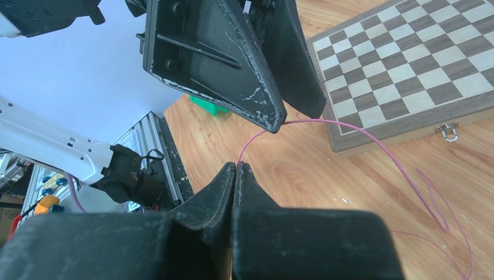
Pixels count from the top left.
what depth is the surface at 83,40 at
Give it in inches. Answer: 22.9
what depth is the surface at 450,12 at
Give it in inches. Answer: 15.3
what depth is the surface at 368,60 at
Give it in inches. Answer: 16.6
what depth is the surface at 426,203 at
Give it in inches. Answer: 11.8
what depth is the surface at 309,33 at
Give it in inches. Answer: 22.8
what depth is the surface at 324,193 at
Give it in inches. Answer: 14.5
